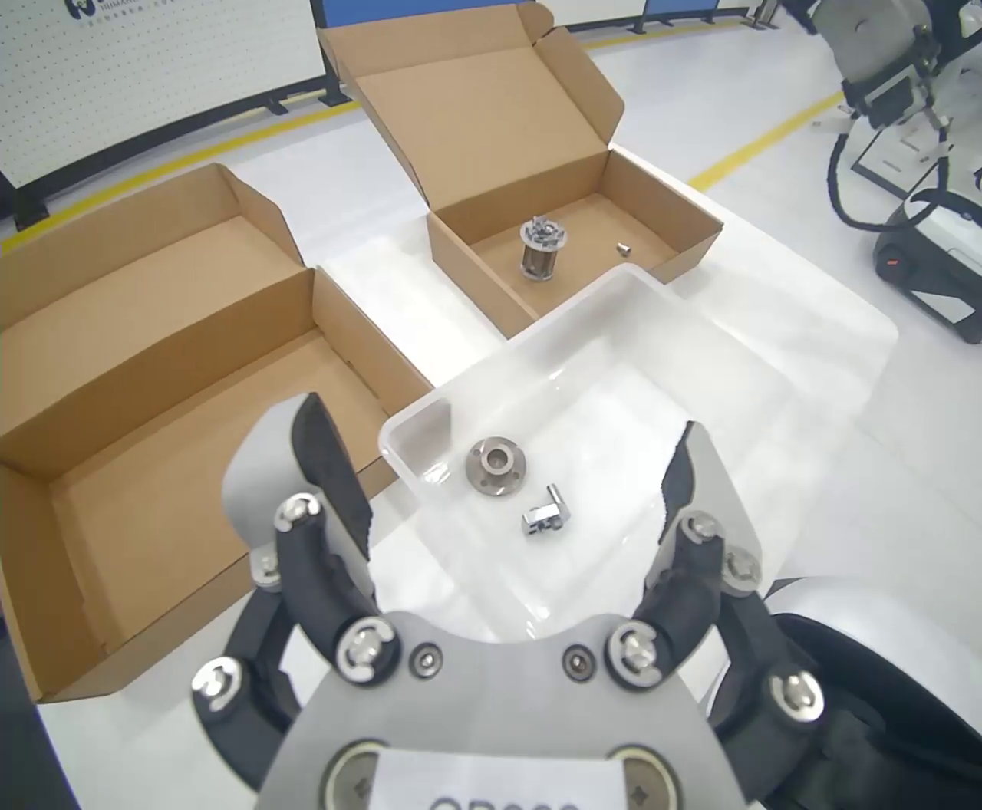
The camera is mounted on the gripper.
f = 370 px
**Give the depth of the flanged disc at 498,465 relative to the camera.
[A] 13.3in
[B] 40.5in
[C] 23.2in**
A

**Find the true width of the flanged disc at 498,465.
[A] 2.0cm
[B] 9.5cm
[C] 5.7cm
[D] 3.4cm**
C

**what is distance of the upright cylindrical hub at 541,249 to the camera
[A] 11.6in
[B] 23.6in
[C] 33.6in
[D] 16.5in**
D

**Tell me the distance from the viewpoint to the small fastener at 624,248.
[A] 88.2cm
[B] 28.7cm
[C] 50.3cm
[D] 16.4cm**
C

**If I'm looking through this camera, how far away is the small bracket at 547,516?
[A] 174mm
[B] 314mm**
B

